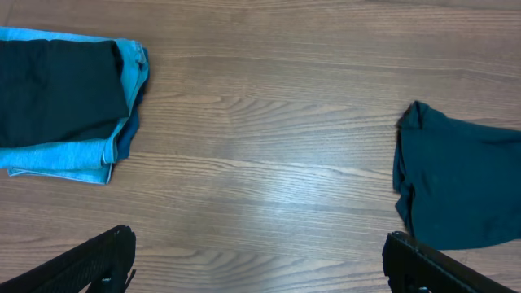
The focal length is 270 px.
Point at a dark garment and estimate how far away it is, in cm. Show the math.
Location: (63, 104)
Endpoints: (64, 41), (64, 141)
Apparent span = 141 - 41 = 100 px
Physical span ≈ 15.6 cm
Depth = focal length × physical span / apparent span = 270 × 15.6 / 100 = 42.1 cm
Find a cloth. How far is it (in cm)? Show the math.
Location: (457, 173)
Endpoints: (457, 120), (457, 248)
Apparent span = 248 - 120 = 128 px
Physical span ≈ 23.7 cm
Depth = focal length × physical span / apparent span = 270 × 23.7 / 128 = 50.0 cm
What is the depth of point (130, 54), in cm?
43.9
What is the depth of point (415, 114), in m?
0.51
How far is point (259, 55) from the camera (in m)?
0.54
